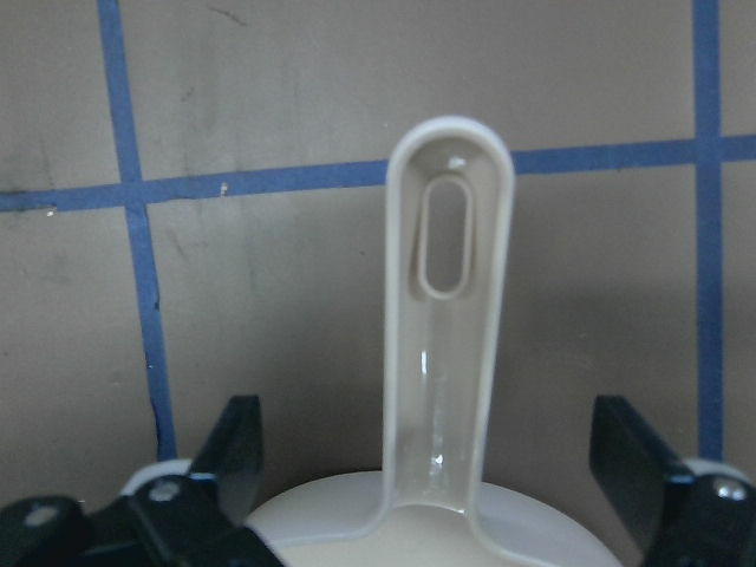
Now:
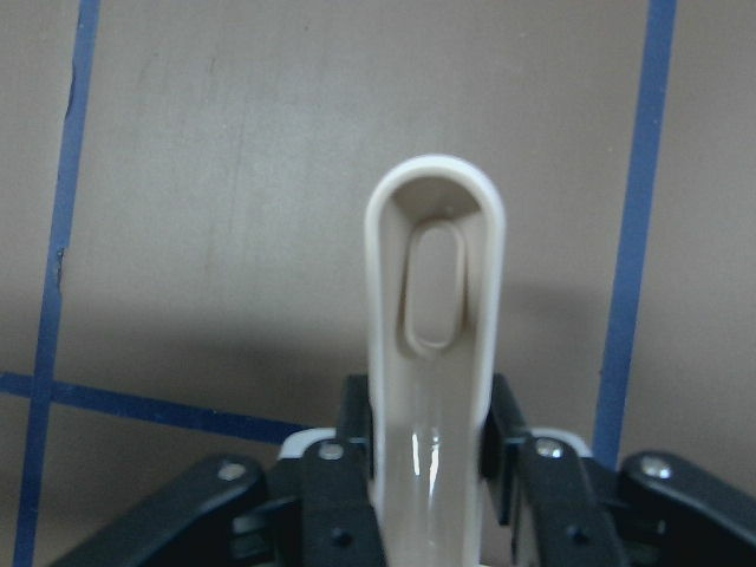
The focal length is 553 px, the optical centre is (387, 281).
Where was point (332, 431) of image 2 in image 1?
on the gripper
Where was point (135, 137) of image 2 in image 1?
hidden
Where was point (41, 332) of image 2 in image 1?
out of view
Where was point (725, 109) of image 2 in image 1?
out of view
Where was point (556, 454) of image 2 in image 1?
on the gripper
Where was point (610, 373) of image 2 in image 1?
out of view
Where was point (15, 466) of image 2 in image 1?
out of view
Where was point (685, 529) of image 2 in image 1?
on the gripper
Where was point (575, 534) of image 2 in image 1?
on the gripper
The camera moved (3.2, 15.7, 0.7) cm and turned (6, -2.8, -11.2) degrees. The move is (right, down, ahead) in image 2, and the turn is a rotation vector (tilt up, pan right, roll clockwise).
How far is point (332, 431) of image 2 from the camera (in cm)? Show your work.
Match in image 1: it moves with the camera, so can't triangulate
Estimated depth ≈ 12.4 cm
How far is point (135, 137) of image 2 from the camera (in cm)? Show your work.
Match in image 1: hidden, so can't triangulate
Estimated depth ≈ 24.0 cm
